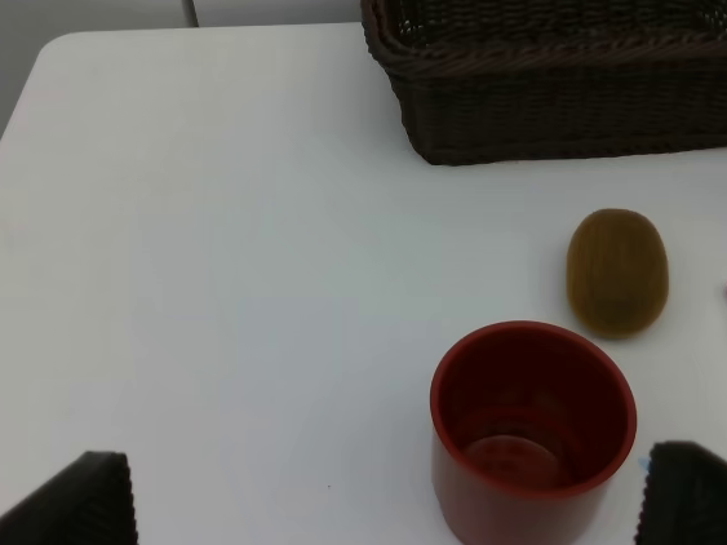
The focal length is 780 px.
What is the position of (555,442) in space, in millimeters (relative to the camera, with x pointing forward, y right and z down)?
(390, 96, 84)

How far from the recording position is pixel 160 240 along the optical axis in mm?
516

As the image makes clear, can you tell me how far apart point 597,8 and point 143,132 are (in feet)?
1.195

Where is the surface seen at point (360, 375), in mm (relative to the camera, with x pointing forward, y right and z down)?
(443, -1, 58)

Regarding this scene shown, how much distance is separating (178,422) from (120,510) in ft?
1.056

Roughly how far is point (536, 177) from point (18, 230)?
13.82 inches

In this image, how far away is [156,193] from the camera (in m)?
0.546

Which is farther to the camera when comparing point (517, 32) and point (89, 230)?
point (517, 32)

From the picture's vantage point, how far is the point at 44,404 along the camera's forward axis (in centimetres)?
43.7

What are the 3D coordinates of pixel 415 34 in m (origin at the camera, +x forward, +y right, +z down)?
(0.624, 0.041, -0.188)

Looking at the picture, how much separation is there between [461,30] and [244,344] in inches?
12.86

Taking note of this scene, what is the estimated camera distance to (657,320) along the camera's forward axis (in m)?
0.458

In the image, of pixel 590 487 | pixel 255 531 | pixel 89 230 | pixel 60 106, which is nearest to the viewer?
pixel 590 487

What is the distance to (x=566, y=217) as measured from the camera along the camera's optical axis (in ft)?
1.702

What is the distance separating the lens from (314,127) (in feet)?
1.930

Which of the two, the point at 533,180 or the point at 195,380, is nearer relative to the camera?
the point at 195,380

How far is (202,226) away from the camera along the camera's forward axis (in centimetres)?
52.4

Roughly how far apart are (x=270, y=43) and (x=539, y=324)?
1.331ft

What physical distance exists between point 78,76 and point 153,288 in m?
0.242

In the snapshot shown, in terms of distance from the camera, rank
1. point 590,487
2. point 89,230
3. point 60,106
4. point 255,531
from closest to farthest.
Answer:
point 590,487
point 255,531
point 89,230
point 60,106

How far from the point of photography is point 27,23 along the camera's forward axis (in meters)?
0.690

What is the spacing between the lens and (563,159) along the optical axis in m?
0.554

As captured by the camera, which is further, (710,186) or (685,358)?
(710,186)
